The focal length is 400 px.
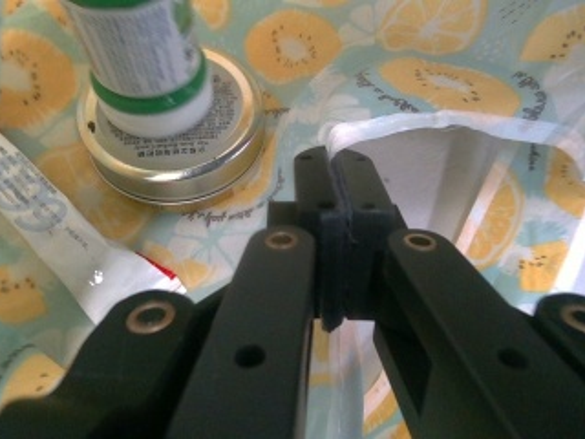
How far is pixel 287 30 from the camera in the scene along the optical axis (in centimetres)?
21.7

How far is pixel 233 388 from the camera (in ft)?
0.126

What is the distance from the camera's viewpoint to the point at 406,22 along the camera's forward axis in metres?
0.208

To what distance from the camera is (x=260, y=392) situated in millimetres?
38

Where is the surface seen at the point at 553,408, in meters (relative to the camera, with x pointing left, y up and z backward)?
(-0.025, -0.018, -0.037)

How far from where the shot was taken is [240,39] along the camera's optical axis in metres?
0.217

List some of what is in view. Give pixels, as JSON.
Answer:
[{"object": "green-banded bottle", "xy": [147, 55]}, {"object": "round metal tin", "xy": [189, 152]}, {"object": "flat white tube", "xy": [52, 214]}]

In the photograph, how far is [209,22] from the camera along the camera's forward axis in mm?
217

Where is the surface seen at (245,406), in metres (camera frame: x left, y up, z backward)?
(0.004, -0.017, -0.037)

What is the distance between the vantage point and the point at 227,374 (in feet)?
0.131

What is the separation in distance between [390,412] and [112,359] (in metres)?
0.140

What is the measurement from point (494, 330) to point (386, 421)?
0.127 meters

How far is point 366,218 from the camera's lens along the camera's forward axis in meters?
0.070
